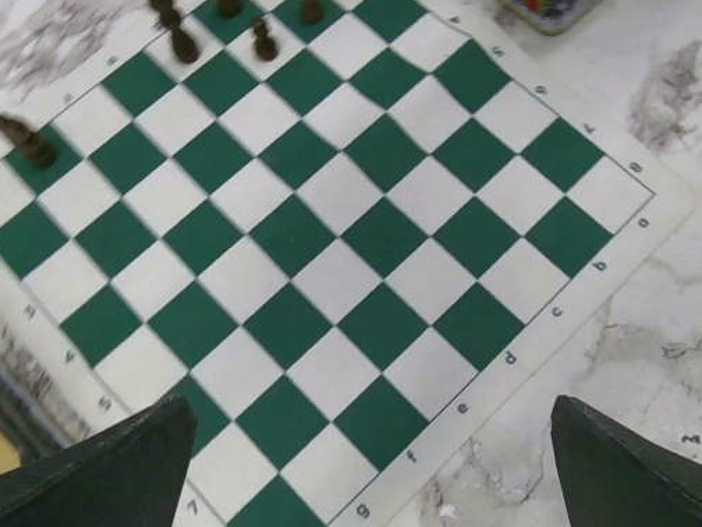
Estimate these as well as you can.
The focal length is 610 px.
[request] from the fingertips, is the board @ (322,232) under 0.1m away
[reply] no
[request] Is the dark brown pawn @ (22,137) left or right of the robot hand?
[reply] left
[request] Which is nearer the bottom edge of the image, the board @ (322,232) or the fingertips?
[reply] the fingertips
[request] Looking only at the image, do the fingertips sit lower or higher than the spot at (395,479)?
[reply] higher
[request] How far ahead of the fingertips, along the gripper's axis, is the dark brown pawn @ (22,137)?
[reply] about 222mm
